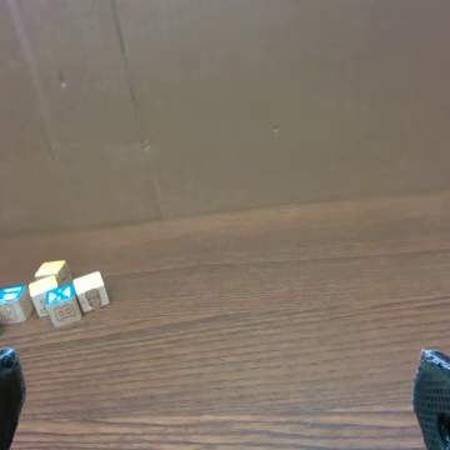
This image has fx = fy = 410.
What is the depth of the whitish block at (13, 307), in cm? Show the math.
Real size ≈ 4.2 cm
Endpoints: (8, 286), (17, 322)
Size in pixels = √((17 − 8)² + (322 − 286)²) = 37 px
Distance = focal length × real size / size in pixels = 410 × 4.2 / 37 = 46.5 cm
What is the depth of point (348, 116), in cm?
56.1
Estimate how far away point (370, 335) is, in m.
0.35
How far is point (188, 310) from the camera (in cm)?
42.8
